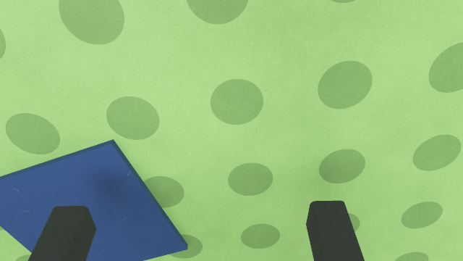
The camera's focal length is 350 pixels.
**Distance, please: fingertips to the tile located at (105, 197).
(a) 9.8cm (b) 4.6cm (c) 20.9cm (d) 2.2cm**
b

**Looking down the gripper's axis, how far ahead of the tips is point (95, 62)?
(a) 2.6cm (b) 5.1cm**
a

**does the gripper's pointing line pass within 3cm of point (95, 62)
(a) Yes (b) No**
b

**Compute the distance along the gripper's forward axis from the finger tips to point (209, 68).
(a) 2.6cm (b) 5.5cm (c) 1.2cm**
a

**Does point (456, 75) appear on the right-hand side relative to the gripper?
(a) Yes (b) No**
a

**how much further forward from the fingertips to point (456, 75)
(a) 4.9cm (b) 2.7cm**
b

